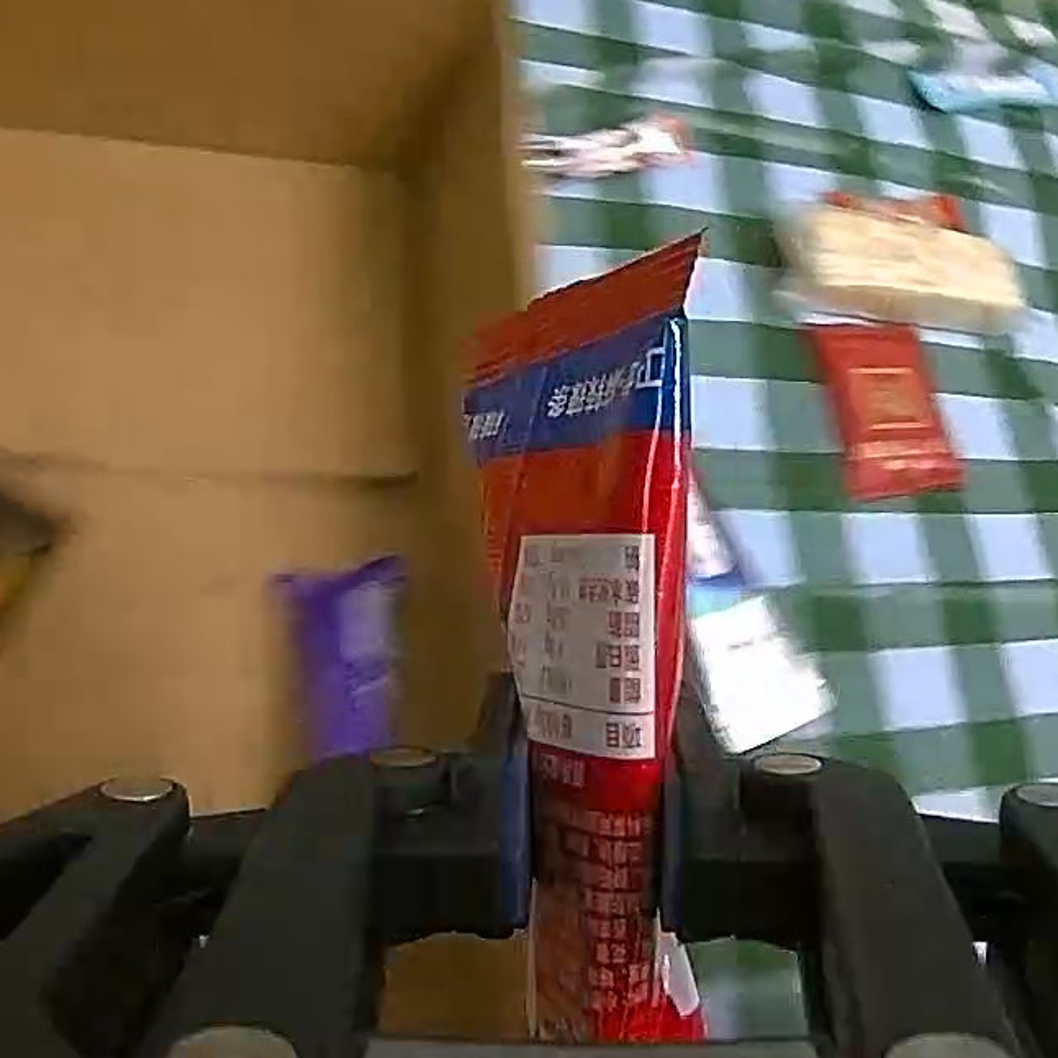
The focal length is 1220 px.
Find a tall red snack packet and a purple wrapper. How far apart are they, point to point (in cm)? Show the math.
Tall red snack packet: at (593, 497), depth ~ 12.0 cm
Purple wrapper: at (343, 652), depth ~ 33.9 cm
Offset in the image plane ~ 9.4 cm
Depth offset = 33.9 - 12.0 = 21.9 cm
Distance = sqrt(offset in the image plane**2 + depth offset**2) = sqrt(9.4**2 + 21.9**2) = 23.8 cm
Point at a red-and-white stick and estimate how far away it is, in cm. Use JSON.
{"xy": [618, 148], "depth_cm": 51.7}
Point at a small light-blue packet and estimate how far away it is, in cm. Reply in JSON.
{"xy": [981, 87], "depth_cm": 61.9}
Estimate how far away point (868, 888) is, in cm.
8.0
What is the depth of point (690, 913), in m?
0.10
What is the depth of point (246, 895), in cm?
7.7
